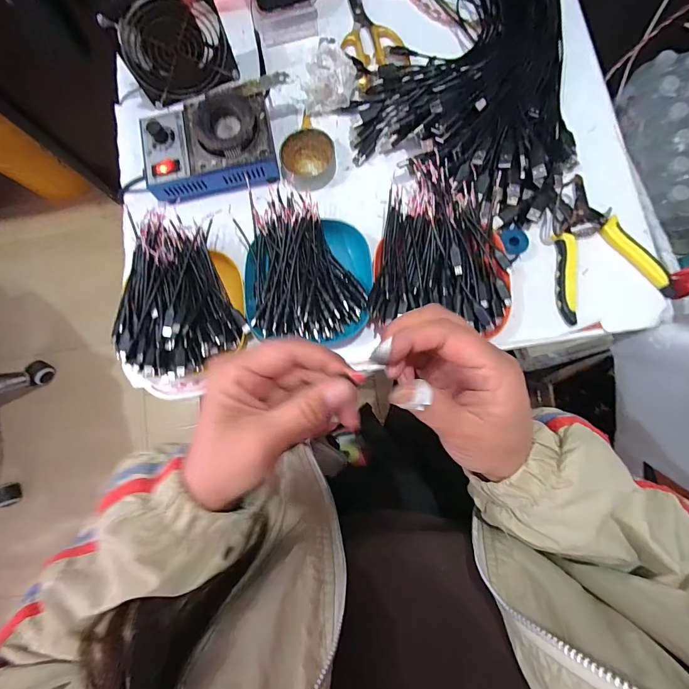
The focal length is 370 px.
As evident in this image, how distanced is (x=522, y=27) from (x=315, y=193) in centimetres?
28.2

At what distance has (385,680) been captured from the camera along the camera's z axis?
178mm

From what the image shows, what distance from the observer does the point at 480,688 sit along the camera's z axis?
17.3cm

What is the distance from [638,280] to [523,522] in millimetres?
314

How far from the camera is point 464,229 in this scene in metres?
0.383

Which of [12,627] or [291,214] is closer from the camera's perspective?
[12,627]

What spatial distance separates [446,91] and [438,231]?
178 mm

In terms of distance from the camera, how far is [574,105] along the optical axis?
431 millimetres

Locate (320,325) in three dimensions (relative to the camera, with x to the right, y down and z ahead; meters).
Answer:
(-0.025, -0.020, 0.376)

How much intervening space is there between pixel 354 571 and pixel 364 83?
51.7cm

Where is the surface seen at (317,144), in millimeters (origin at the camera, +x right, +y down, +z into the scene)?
(-33, -237, 435)

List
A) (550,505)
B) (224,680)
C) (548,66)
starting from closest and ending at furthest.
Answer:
(224,680) < (550,505) < (548,66)

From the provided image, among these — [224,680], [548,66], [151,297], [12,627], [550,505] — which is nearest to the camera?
[224,680]

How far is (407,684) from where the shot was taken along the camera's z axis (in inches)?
6.95

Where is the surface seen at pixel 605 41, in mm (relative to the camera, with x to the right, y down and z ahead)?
(462, -538, 664)

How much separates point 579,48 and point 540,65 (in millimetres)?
76

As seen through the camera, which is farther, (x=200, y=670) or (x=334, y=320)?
(x=334, y=320)

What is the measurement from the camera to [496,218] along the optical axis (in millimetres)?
410

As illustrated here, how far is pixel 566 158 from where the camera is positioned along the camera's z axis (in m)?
0.419

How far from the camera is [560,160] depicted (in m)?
0.420

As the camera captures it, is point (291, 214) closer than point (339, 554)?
No

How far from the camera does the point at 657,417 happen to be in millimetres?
413

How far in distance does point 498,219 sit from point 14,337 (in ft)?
4.020
